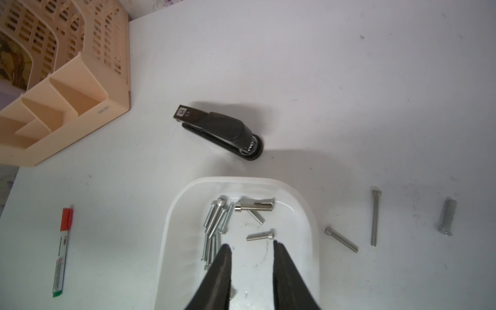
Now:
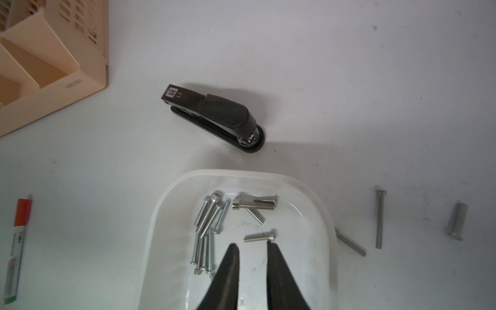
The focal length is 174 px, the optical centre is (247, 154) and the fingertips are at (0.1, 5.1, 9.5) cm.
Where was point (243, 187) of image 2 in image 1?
[245, 192]
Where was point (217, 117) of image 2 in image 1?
[218, 131]
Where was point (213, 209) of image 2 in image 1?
[219, 212]
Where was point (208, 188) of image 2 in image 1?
[214, 194]
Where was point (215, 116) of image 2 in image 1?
[216, 131]
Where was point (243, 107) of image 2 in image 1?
[239, 121]
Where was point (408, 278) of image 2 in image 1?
[401, 273]
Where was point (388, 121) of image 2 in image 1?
[377, 125]
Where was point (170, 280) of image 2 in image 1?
[182, 276]
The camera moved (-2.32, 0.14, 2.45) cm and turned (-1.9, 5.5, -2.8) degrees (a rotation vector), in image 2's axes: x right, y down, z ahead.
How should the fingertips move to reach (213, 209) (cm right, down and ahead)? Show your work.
In image 1: (219, 212)
Lens distortion: small
Without the rotation = (219, 212) rotated by (1.9, -5.5, 2.8) degrees = (199, 205)
Parallax in x = 199 − 213 = -14 px
Pixels from centre = 199 − 247 = -48 px
Depth = (focal length × move right − pixels from centre × move ahead) ÷ parallax = (174 × (-2.32) − (-48) × 2.45) ÷ (-14) = (-403.68 − (-117.6)) ÷ (-14) = -286.08 ÷ (-14) = 20.4 cm
Right of the camera ≈ -4.0 cm
Down from the camera ≈ 6.0 cm
Offset = (right, down, depth) − fingertips = (-4.0, 6.0, 20.4) − (0.1, 5.1, 9.5) = (-4.1, 0.9, 10.9) cm
Between the fingers? no
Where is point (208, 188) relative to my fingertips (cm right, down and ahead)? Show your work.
In image 1: (214, 194)
Lens distortion: small
Without the rotation = (214, 194) rotated by (1.9, -5.5, 2.8) degrees = (195, 187)
Parallax in x = 195 − 208 = -13 px
Pixels from centre = 195 − 247 = -52 px
Depth = (focal length × move right − pixels from centre × move ahead) ÷ parallax = (174 × (-2.32) − (-52) × 2.45) ÷ (-13) = (-403.68 − (-127.4)) ÷ (-13) = -276.28 ÷ (-13) = 21.3 cm
Right of the camera ≈ -4.9 cm
Down from the camera ≈ 3.9 cm
Offset = (right, down, depth) − fingertips = (-4.9, 3.9, 21.3) − (0.1, 5.1, 9.5) = (-5.0, -1.2, 11.8) cm
Between the fingers? no
